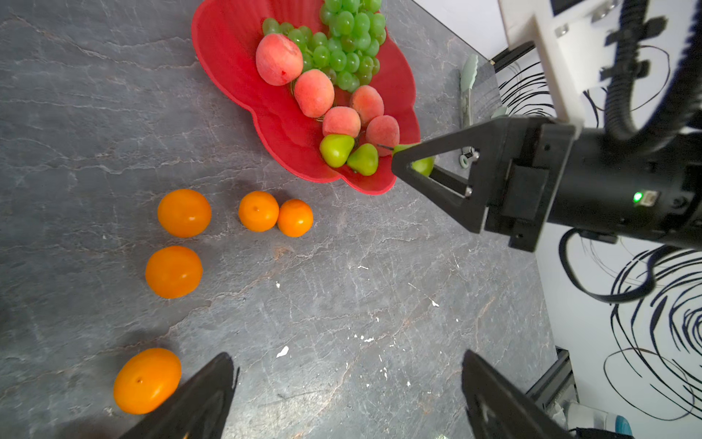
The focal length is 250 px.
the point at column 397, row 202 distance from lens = 13.4 inches.
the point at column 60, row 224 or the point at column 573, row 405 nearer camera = The point at column 60, row 224.
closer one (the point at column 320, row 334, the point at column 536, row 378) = The point at column 320, row 334.
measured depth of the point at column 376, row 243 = 11.9 inches.
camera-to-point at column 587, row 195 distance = 5.3 inches.
